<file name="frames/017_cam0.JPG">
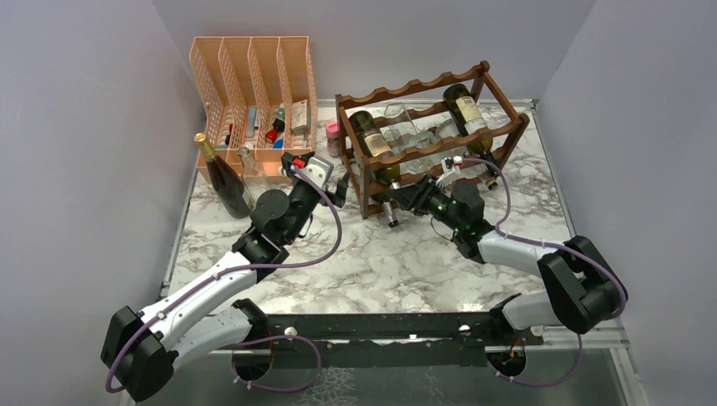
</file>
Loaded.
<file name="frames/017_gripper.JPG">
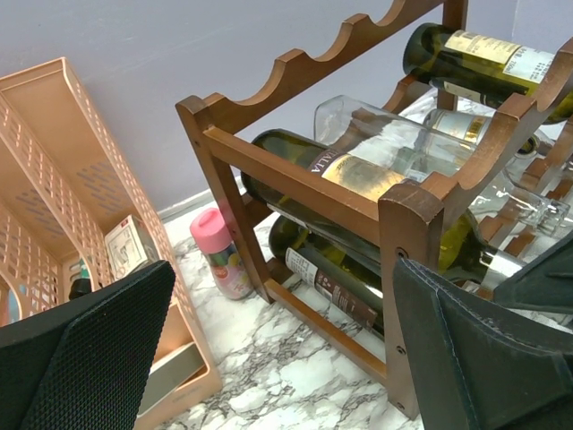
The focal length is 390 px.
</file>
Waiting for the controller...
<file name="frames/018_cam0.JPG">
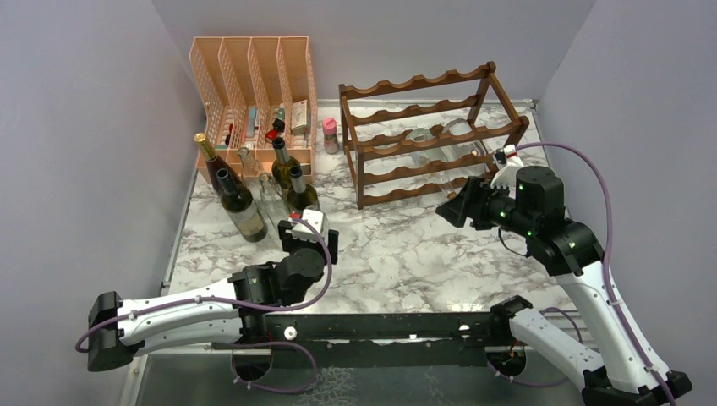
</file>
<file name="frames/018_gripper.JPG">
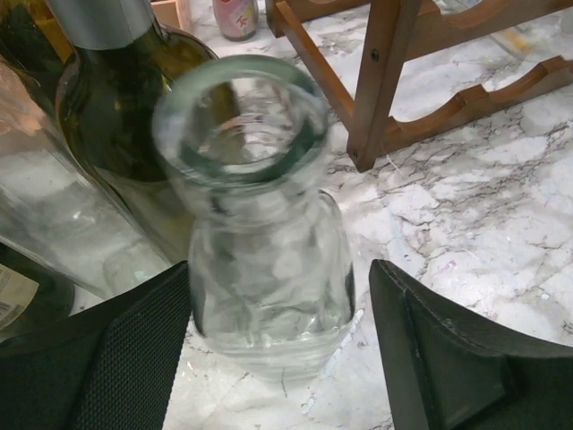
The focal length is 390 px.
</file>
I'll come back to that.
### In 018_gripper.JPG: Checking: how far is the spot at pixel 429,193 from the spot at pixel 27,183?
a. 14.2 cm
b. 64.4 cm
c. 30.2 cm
c. 30.2 cm

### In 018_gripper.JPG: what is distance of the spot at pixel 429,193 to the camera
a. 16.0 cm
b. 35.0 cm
b. 35.0 cm

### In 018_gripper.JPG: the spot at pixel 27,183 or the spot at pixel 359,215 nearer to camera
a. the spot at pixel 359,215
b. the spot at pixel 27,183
b. the spot at pixel 27,183

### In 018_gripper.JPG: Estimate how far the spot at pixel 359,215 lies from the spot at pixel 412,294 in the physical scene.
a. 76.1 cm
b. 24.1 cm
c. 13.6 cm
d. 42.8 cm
b. 24.1 cm

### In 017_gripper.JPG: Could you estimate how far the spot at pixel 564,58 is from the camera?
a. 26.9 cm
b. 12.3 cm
a. 26.9 cm

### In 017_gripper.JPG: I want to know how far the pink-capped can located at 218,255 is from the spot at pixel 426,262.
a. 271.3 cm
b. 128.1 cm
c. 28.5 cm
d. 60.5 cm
c. 28.5 cm

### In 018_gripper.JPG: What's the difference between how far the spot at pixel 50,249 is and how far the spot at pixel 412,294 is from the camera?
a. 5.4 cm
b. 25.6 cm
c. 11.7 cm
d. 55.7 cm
c. 11.7 cm

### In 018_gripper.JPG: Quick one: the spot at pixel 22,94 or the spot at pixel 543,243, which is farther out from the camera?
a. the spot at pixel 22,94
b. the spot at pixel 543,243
b. the spot at pixel 543,243

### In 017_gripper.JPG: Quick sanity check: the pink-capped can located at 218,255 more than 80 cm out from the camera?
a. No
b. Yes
a. No

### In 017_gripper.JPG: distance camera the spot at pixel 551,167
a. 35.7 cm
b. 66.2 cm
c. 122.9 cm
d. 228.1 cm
a. 35.7 cm

